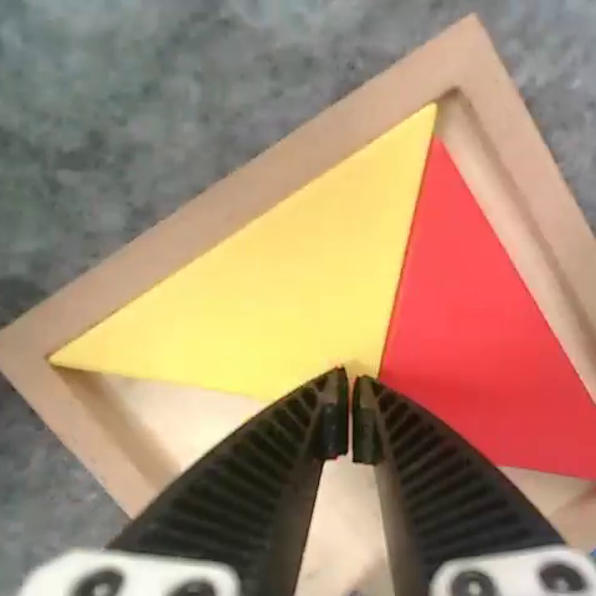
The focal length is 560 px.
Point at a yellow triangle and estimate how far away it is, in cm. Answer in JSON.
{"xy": [287, 301], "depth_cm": 12.1}
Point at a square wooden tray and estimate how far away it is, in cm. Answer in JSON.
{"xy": [135, 441], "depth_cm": 12.9}
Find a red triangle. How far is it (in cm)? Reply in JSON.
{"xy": [474, 353], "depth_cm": 12.8}
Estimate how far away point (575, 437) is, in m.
0.133
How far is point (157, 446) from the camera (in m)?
0.132
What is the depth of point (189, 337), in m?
0.121
